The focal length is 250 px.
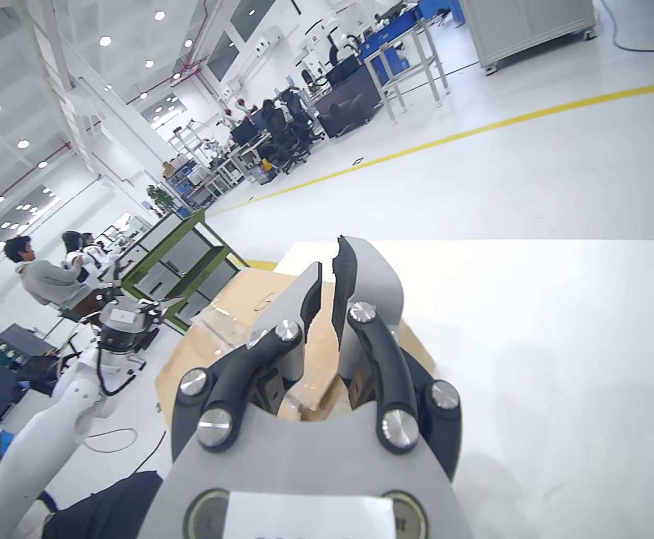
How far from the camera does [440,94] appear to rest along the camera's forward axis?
2768 mm

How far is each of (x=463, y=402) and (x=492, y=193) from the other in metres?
1.405

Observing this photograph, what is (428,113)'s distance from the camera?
8.514ft

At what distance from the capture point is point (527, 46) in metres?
1.953

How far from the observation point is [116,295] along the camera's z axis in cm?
45.6

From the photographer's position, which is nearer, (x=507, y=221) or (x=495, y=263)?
(x=495, y=263)

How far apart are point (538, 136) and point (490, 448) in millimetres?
1878

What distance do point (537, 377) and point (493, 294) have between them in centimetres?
11.3

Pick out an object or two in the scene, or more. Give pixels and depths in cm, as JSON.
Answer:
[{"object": "box", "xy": [239, 306], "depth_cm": 36.6}, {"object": "green cart", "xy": [189, 255], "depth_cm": 178.4}]

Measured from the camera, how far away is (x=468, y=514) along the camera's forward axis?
0.204 meters

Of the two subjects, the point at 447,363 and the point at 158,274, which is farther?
the point at 158,274

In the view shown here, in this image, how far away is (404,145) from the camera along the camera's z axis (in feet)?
7.812

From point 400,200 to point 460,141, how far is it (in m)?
0.713

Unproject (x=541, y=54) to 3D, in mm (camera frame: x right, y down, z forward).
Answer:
(2157, -1950, 1961)

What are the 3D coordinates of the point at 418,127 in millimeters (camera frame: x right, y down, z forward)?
(1112, -1420, 2480)

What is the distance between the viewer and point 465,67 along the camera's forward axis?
9.526ft

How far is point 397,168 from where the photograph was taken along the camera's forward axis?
213.5 cm

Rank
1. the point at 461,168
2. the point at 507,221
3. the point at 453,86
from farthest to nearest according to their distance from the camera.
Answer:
1. the point at 453,86
2. the point at 461,168
3. the point at 507,221
